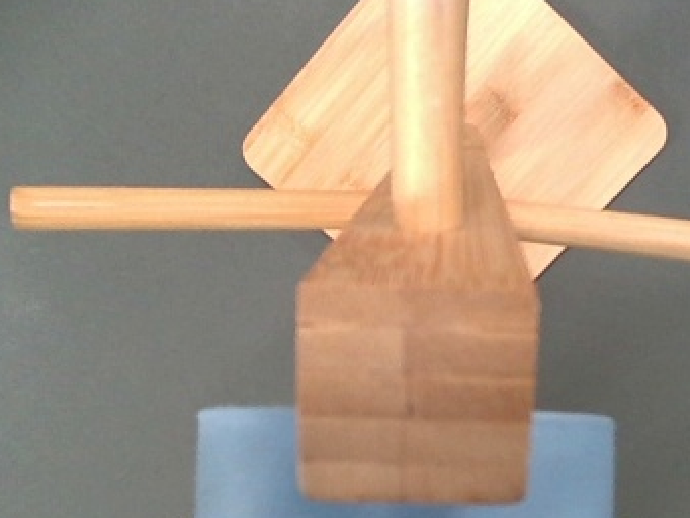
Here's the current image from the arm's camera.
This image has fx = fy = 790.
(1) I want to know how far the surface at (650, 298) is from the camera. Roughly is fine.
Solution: Maybe 41 centimeters.
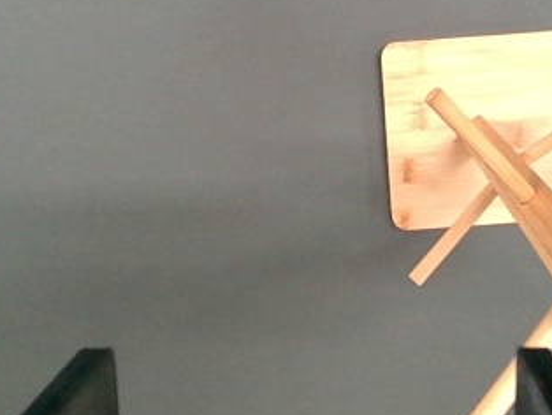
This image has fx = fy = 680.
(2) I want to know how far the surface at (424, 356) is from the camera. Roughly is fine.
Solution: Maybe 63 centimeters.
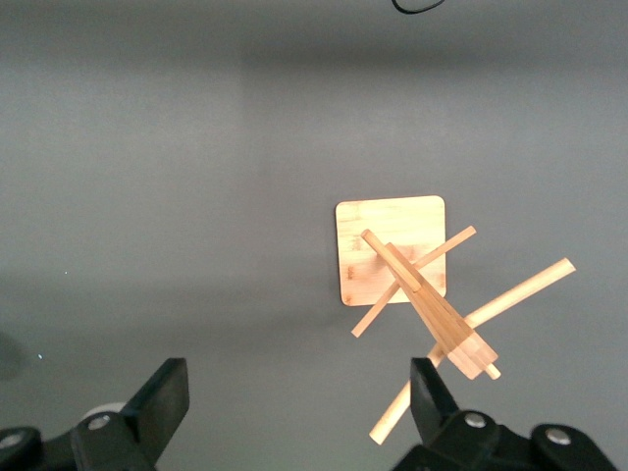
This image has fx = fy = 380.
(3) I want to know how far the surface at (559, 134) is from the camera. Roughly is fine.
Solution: Maybe 56 centimeters.
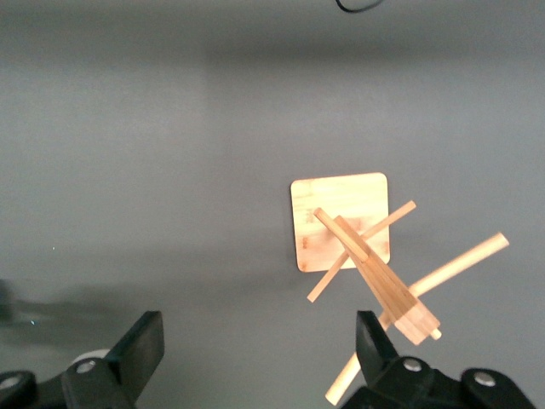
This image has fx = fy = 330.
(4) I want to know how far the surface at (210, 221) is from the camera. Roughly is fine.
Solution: Maybe 58 centimeters.
